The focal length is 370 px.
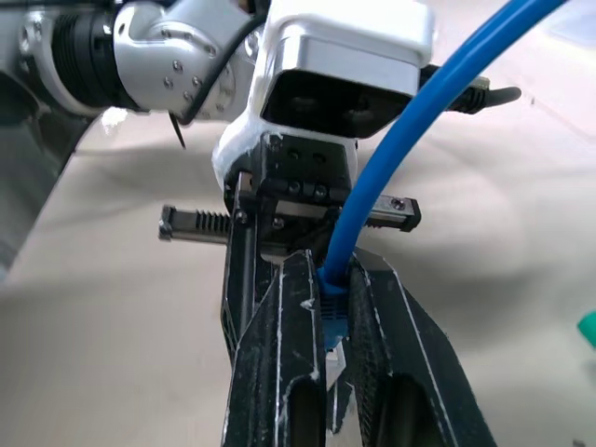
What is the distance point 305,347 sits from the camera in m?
0.061

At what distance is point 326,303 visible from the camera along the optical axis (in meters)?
0.086

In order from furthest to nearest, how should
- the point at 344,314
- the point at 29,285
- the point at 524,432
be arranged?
the point at 29,285, the point at 524,432, the point at 344,314

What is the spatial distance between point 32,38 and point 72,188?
0.339ft

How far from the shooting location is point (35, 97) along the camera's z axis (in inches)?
8.52

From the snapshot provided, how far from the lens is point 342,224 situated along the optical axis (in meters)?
0.077

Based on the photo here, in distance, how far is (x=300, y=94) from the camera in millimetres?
104

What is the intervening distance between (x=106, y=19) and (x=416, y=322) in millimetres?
206

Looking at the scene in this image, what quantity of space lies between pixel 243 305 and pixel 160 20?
0.487ft

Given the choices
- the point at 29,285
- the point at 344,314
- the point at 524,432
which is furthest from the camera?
the point at 29,285

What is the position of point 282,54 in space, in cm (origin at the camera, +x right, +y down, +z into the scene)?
(-0.3, -4.4, 9.5)

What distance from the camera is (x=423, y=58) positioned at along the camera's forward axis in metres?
0.096

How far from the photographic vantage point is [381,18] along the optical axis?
0.303 feet

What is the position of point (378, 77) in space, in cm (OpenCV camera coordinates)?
(2.2, -3.8, 9.5)

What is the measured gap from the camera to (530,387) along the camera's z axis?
0.130 m

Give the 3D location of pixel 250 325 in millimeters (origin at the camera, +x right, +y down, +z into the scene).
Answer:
(-8, 20, 71)

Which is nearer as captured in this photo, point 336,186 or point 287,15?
point 287,15

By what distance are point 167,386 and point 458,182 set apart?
0.189 m

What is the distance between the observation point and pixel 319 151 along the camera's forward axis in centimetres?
12.9

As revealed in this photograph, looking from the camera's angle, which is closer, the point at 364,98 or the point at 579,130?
the point at 364,98

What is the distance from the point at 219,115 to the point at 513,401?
0.612 feet

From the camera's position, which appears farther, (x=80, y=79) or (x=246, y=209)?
(x=80, y=79)
